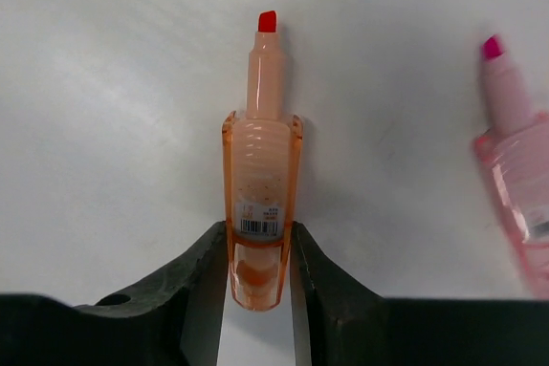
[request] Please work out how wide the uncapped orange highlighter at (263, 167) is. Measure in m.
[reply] ~0.03 meters
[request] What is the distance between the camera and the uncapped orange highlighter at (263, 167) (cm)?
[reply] ~12 centimeters
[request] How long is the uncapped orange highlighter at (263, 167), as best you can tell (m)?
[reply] ~0.11 meters
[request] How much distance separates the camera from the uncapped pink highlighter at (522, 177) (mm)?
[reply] ~127 millimeters
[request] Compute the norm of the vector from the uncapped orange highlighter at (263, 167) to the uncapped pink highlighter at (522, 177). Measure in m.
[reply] ~0.09 meters
